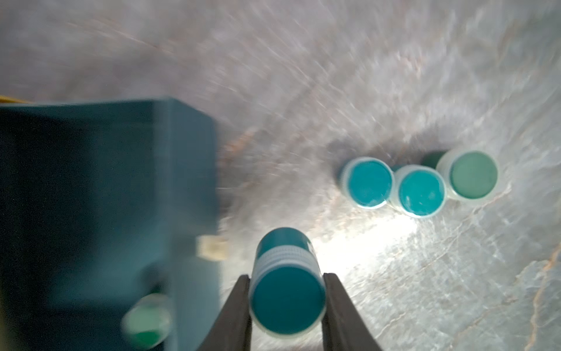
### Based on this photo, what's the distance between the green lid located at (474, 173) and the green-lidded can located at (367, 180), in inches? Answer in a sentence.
It's about 2.7 inches.

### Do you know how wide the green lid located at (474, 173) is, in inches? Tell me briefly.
roughly 1.2 inches

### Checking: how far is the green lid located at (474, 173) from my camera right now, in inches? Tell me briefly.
5.1 inches or so.

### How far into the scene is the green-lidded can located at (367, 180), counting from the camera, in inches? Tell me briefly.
5.3 inches.

